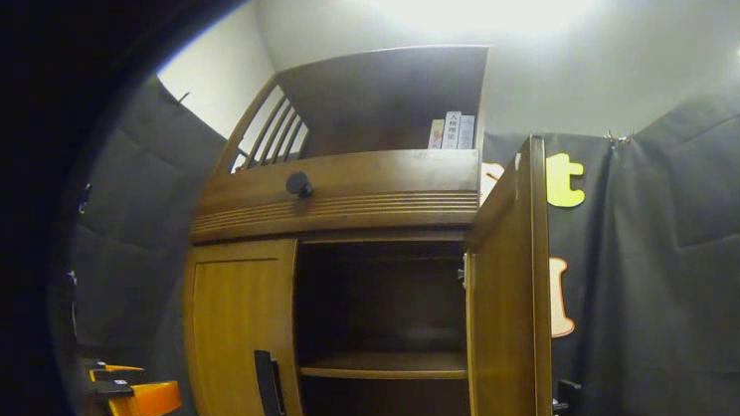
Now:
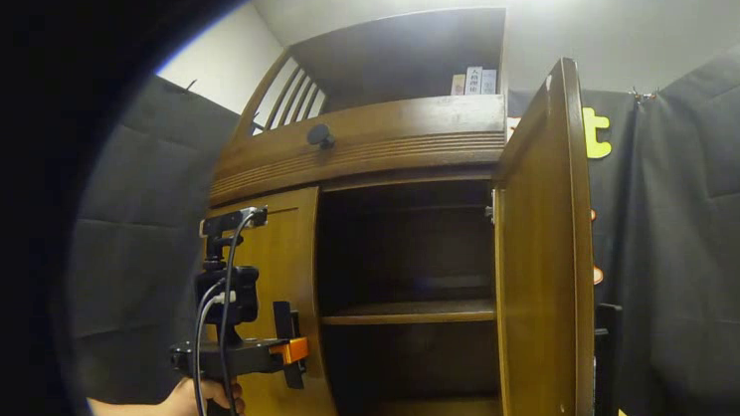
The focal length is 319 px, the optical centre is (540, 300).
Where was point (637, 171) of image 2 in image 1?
[608, 219]
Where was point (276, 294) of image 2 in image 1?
[256, 342]
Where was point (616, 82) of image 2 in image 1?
[592, 125]
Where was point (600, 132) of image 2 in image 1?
[574, 179]
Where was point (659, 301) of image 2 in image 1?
[629, 347]
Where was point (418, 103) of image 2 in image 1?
[395, 155]
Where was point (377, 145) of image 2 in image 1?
[354, 200]
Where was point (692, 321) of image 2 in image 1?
[662, 368]
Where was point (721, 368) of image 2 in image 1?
[691, 412]
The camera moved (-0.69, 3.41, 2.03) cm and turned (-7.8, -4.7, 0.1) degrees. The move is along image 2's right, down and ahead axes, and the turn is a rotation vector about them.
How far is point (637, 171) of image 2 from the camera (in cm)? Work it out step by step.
In image 1: (608, 219)
Lens distortion: too large to triangulate
Depth ≈ 107.6 cm
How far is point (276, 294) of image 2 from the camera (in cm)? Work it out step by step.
In image 1: (256, 342)
Lens distortion: too large to triangulate
Depth ≈ 36.4 cm
